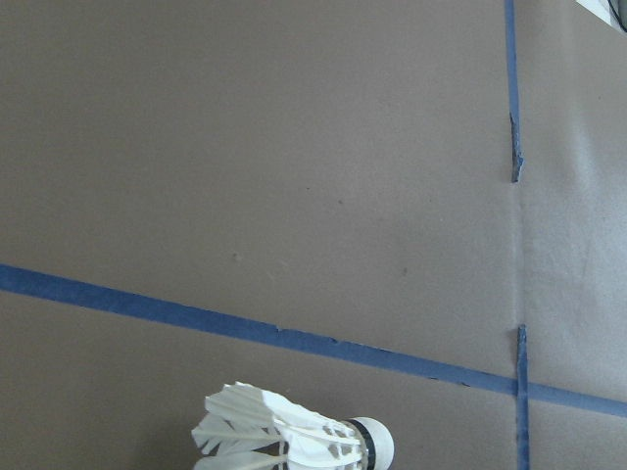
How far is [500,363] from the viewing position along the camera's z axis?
11.27 inches

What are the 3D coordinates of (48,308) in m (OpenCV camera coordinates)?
(-0.107, 0.026, 0.187)

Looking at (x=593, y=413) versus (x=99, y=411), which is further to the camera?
(x=593, y=413)

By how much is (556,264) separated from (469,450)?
0.155 metres

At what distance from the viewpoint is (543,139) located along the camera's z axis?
1.215 feet

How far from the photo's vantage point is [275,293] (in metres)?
0.231

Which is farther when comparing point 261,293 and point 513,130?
point 513,130

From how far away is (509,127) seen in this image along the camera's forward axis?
1.163ft

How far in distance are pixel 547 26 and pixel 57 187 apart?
0.445 metres

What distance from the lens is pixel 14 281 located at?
0.184 metres

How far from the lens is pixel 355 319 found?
0.246 meters

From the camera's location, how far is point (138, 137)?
220mm

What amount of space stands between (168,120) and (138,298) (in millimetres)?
89

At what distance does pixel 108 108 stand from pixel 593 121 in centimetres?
40.6

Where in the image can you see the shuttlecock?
[295, 437]

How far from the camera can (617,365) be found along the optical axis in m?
0.337

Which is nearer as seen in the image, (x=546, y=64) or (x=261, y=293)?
(x=261, y=293)

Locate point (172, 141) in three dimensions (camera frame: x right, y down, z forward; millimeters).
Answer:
(-69, -50, 226)
